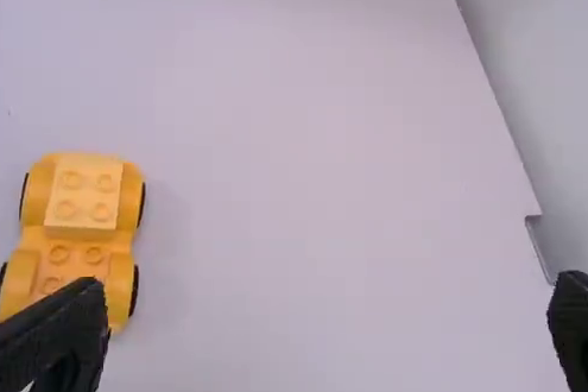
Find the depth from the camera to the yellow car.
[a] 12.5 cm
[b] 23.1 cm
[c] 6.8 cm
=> [b]
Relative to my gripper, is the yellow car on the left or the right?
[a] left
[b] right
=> [a]
